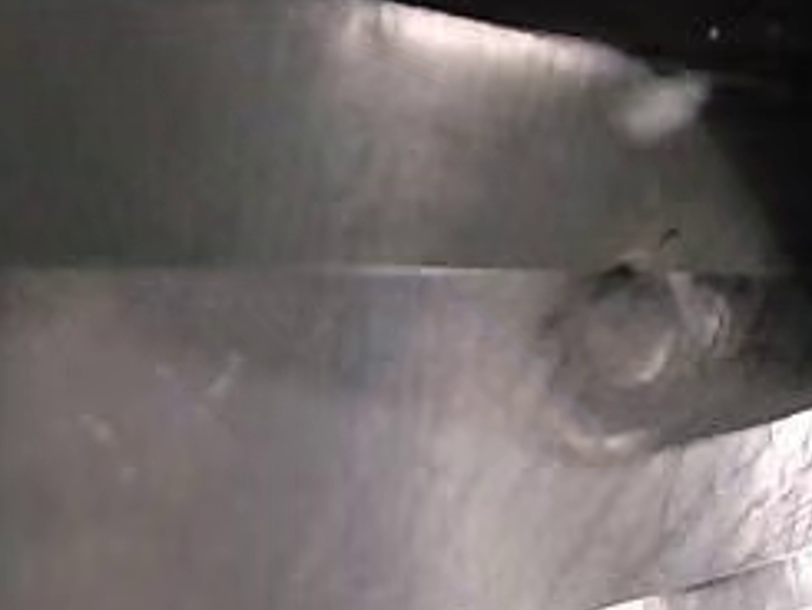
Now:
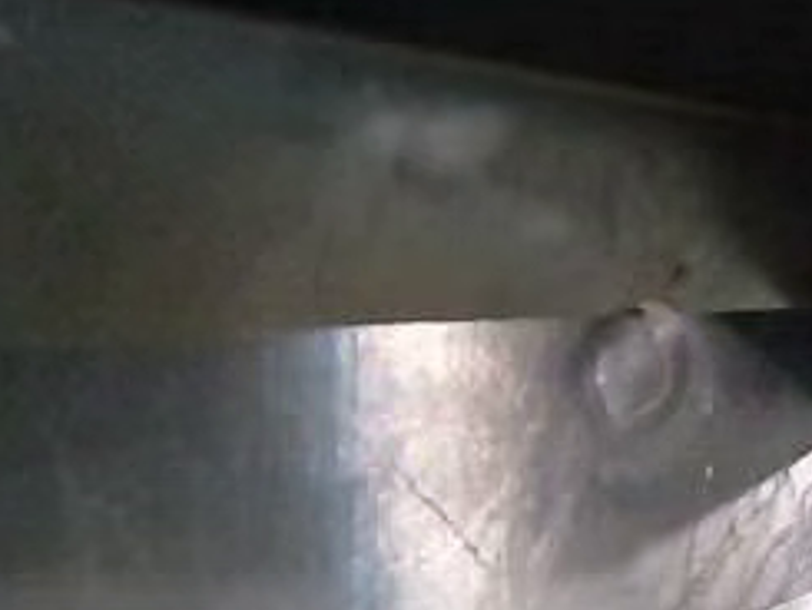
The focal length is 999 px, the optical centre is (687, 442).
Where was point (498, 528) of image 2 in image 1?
moved
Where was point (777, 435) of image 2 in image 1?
moved
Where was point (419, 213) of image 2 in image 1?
moved
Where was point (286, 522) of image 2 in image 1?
moved
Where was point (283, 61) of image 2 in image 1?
moved
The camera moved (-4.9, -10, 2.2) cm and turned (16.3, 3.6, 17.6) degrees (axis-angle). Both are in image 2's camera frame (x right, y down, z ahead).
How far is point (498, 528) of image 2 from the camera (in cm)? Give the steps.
Match in image 1: it moved, so can't triangulate
Depth ≈ 8.3 cm
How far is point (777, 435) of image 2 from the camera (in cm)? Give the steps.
Match in image 1: it moved, so can't triangulate
Depth ≈ 9.9 cm
